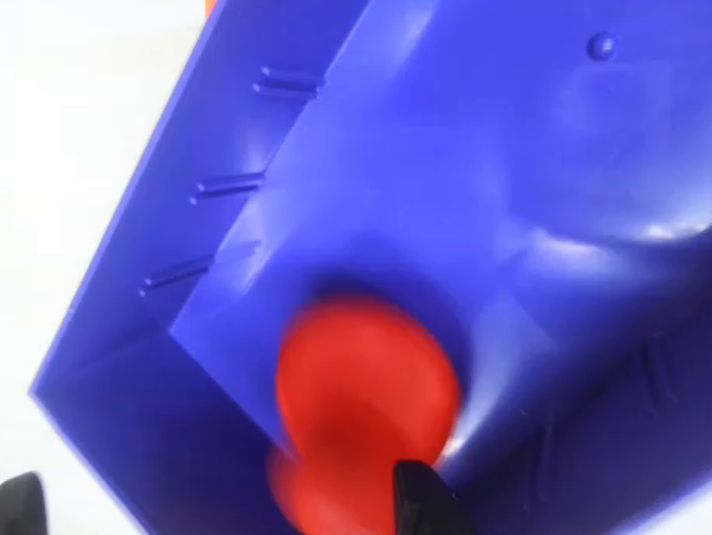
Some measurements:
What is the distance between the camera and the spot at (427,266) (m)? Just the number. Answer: 0.179
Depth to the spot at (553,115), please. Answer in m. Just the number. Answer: 0.164
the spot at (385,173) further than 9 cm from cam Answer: Yes
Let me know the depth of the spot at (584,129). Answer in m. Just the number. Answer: 0.161
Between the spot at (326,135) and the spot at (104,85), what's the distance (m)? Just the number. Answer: 0.125
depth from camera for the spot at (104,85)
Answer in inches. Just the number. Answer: 9.6
